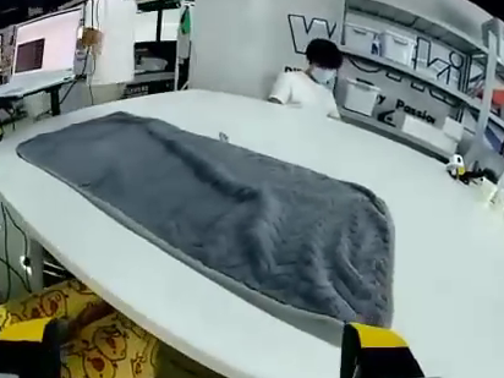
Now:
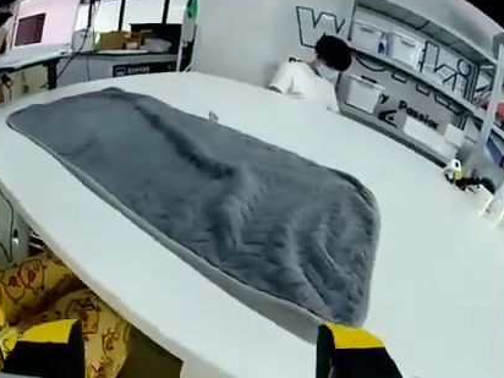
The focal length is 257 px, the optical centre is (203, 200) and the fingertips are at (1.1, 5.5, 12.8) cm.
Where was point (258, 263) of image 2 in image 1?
[292, 282]
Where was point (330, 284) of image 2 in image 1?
[357, 295]
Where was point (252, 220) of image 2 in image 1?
[280, 241]
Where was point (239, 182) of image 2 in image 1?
[263, 205]
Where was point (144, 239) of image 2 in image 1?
[182, 268]
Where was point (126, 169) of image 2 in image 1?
[152, 198]
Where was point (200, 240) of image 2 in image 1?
[235, 265]
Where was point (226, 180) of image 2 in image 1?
[251, 203]
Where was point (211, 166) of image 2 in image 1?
[234, 190]
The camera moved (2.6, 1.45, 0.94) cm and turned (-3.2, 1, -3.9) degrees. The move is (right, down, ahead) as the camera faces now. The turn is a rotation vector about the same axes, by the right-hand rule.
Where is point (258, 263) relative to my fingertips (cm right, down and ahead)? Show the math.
Same point in image 1: (292, 282)
Lens distortion: too large to triangulate
Estimated depth ≈ 21.1 cm
Right of the camera ≈ 4.7 cm
Down from the camera ≈ 5.4 cm
Offset = (right, down, depth) − fingertips = (4.7, 5.4, 21.1) − (1.1, 5.5, 12.8) = (3.6, -0.1, 8.3) cm
Between the fingers? no
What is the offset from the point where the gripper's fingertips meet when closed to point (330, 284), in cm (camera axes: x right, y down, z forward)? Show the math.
Same point in image 1: (357, 295)
Lens distortion: too large to triangulate
Estimated depth ≈ 19.8 cm
Right of the camera ≈ 11.2 cm
Down from the camera ≈ 7.4 cm
Offset = (right, down, depth) − fingertips = (11.2, 7.4, 19.8) − (1.1, 5.5, 12.8) = (10.1, 1.9, 7.0) cm
Between the fingers? no
